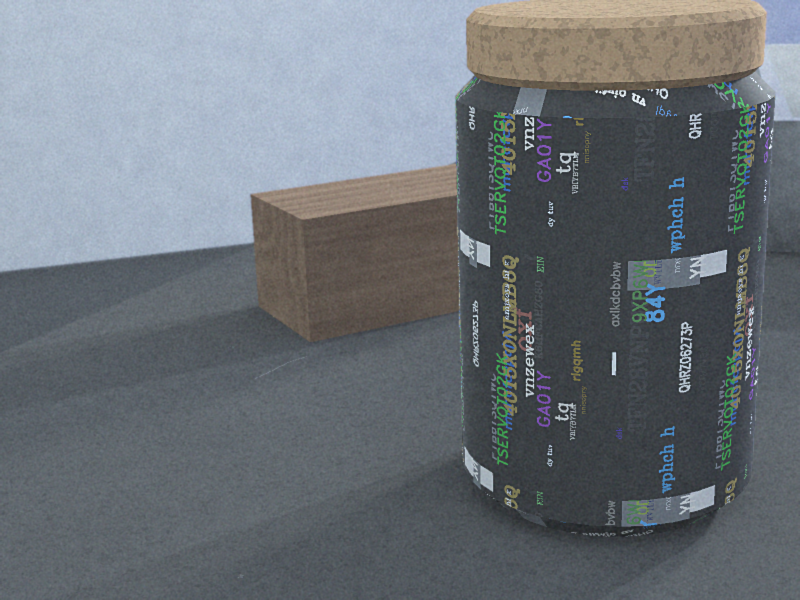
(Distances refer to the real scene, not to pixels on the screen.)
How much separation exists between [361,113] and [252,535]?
3.870m

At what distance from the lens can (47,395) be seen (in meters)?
0.380

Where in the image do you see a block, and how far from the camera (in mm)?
(358, 251), 418 mm

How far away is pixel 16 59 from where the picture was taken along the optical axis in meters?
3.701

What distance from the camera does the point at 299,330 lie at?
42.6cm

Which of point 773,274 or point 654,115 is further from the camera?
point 773,274

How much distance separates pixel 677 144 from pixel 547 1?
2.60 inches

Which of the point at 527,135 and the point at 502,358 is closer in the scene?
the point at 527,135

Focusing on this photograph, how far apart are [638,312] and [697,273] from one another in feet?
0.051

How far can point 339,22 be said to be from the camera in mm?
3978

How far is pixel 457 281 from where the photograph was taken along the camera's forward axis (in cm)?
44.2

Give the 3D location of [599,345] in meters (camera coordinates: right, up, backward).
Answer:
(0.044, -0.010, -0.261)

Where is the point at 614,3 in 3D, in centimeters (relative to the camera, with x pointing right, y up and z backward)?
(5.1, 7.0, -27.9)

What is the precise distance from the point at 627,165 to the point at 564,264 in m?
0.026

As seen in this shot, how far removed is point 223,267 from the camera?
514mm

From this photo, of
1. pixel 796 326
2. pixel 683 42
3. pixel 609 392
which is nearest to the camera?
pixel 683 42

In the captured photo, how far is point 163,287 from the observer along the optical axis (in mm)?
488

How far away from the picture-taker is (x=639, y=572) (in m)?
0.266
